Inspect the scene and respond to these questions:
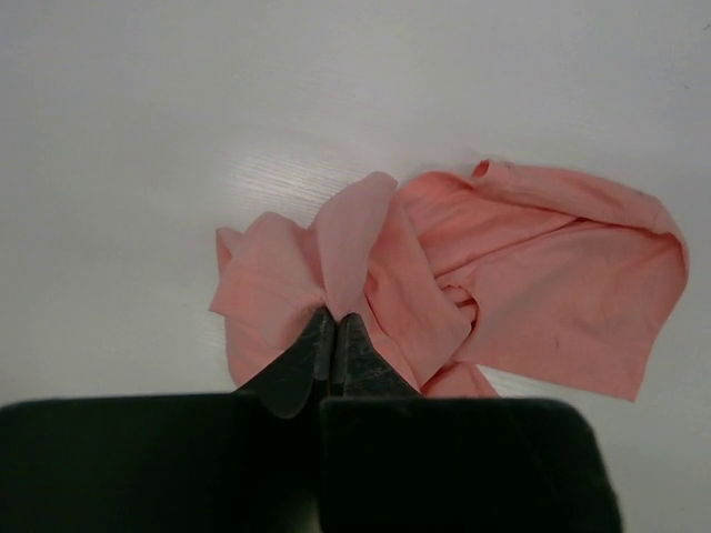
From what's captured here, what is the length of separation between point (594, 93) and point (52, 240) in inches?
19.59

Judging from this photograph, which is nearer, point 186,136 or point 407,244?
point 407,244

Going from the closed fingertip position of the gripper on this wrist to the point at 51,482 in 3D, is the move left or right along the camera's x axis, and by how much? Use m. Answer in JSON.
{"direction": "left", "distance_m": 0.016}

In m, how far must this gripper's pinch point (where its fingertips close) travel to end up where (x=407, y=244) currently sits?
0.179

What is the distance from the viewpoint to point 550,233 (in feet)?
1.177

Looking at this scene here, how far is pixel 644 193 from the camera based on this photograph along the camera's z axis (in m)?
0.345

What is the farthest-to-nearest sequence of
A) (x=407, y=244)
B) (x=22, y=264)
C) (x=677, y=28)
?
1. (x=22, y=264)
2. (x=677, y=28)
3. (x=407, y=244)

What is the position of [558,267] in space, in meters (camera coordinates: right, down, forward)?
(0.167, -0.005, 0.361)

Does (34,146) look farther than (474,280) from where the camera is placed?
Yes

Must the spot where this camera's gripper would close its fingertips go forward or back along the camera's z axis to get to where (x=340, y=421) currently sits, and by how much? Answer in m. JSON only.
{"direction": "back", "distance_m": 0.114}

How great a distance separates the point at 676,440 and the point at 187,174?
19.39 inches

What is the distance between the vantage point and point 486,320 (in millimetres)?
346

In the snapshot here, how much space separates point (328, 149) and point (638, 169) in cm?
26.5

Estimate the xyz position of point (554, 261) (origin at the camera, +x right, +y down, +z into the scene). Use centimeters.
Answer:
(16.3, -0.9, 35.9)

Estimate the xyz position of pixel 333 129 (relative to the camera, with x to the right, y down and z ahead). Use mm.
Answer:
(-21, -124, 376)

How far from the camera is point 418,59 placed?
36.9cm

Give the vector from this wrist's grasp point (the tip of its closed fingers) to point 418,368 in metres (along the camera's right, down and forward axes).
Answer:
(0.050, 0.054, 0.171)

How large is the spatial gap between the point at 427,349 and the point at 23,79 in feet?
1.395

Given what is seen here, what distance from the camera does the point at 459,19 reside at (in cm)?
36.5

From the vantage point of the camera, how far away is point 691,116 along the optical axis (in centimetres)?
36.2

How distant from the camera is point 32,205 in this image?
39.5 centimetres

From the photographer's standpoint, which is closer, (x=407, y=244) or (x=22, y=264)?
(x=407, y=244)

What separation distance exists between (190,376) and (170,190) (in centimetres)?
17.0

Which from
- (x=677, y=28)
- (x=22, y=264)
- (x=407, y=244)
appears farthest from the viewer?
(x=22, y=264)

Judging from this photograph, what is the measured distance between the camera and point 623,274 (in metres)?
0.364

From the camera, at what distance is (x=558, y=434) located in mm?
33

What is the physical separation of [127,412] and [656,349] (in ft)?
1.456
